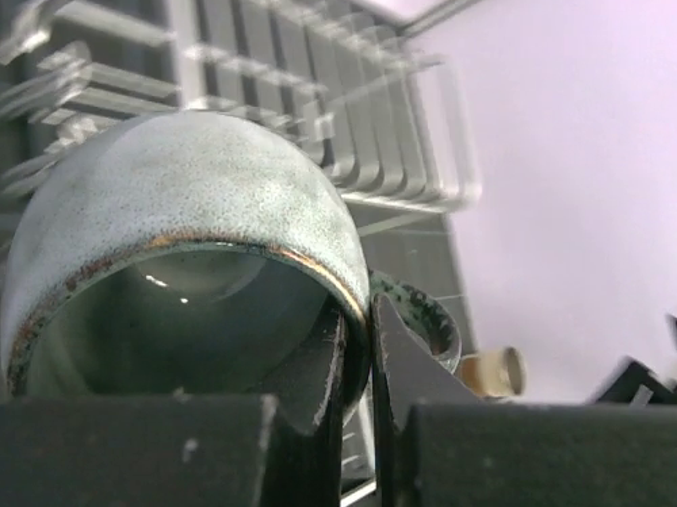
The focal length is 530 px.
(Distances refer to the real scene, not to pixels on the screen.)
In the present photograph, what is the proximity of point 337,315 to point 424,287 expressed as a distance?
71.9 cm

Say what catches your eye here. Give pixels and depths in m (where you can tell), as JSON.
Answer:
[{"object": "mug", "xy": [194, 211], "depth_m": 0.108}, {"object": "small cream cylinder", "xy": [490, 373], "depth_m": 0.795}, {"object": "rack", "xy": [302, 57]}]

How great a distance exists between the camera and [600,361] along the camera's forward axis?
0.823m

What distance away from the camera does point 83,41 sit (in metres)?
0.490

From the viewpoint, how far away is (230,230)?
0.353ft

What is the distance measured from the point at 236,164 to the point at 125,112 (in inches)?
17.15

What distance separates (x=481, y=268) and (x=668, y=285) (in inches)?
11.61

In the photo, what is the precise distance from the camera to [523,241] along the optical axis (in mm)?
889

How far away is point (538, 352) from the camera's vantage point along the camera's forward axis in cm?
88.2

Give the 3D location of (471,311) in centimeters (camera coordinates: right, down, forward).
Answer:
(24.0, 10.4, 94.8)

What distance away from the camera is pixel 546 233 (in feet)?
2.843

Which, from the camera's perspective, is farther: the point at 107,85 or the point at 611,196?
the point at 611,196

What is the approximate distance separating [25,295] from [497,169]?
2.915ft

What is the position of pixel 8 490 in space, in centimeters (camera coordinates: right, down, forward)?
(-1.9, 1.4, 3.2)

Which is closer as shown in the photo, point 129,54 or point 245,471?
point 245,471

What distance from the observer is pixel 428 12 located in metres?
0.979

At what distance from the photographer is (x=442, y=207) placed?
48.7cm
